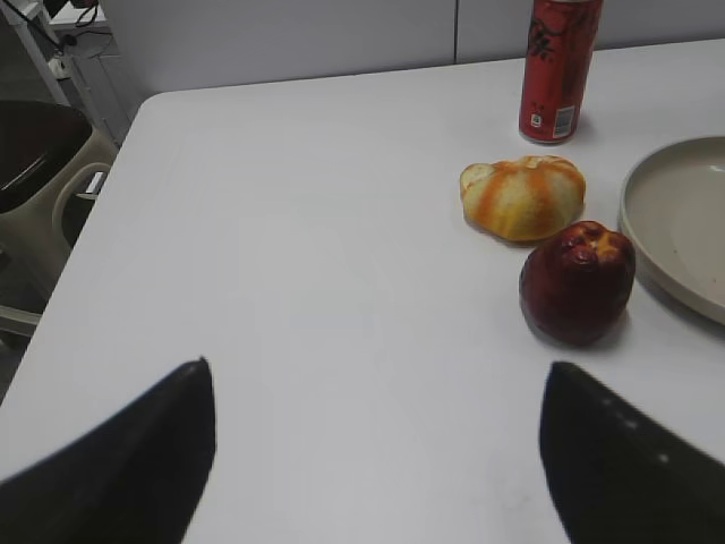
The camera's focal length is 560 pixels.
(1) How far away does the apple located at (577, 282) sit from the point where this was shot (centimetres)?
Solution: 35.0 cm
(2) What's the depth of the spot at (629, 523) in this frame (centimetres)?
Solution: 8.4 cm
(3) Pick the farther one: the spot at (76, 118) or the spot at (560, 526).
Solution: the spot at (76, 118)
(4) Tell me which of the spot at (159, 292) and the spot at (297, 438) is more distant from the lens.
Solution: the spot at (159, 292)
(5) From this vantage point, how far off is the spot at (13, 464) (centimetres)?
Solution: 36.2 cm
